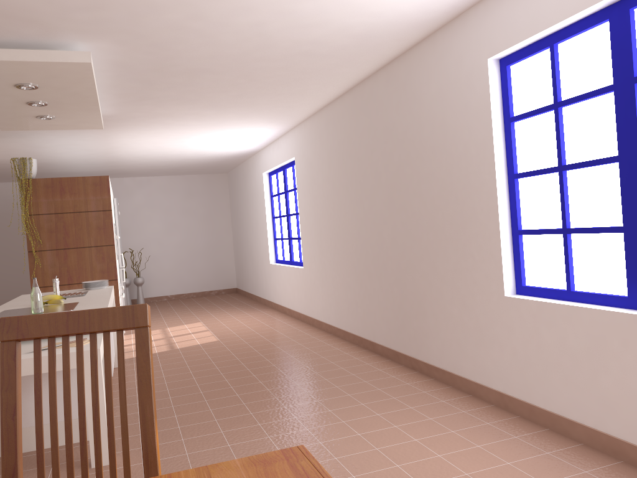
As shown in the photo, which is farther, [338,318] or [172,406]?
[338,318]

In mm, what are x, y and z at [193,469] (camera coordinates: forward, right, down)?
(1125, -256, 470)

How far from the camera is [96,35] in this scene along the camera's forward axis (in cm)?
340

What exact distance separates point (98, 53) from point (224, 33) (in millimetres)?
901

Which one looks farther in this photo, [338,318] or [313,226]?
[313,226]

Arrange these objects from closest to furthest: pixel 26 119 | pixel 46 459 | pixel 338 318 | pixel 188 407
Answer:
1. pixel 46 459
2. pixel 188 407
3. pixel 26 119
4. pixel 338 318

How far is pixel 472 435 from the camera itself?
3051 mm

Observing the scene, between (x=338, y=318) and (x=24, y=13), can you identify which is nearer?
(x=24, y=13)

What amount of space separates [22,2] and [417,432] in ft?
10.4

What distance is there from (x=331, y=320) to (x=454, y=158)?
3019mm

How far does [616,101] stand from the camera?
2.60m

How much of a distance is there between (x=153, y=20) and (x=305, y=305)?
4520 millimetres

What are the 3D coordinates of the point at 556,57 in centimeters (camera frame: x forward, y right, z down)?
(293, 127, -96)

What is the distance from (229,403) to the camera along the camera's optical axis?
3973mm

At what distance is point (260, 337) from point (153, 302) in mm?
5185

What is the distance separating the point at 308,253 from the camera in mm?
6841

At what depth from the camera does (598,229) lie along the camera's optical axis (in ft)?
9.04

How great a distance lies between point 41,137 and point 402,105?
14.2ft

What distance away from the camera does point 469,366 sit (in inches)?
148

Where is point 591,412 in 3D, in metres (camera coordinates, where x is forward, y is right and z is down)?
(2.78, 1.37, 0.88)

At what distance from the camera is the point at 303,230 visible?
6954 mm

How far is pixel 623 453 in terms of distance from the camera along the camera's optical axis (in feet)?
8.52

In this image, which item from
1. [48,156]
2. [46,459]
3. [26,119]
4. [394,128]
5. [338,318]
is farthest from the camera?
[48,156]
